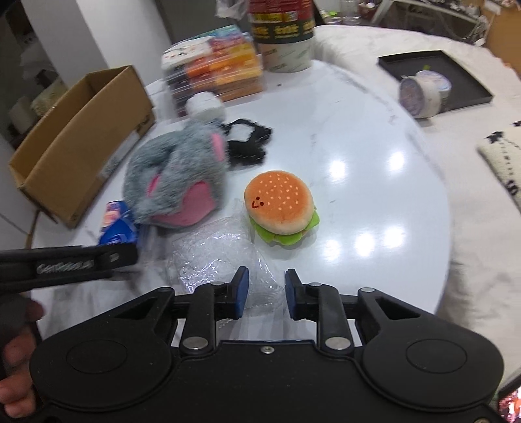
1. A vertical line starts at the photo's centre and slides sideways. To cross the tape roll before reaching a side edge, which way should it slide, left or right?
right
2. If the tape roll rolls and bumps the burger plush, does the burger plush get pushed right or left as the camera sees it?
left
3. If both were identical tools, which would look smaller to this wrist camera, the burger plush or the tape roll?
the tape roll
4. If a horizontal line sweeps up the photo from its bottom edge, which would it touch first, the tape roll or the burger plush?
the burger plush
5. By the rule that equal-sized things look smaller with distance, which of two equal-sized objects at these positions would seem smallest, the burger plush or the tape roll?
the tape roll
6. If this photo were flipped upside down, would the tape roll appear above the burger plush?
no
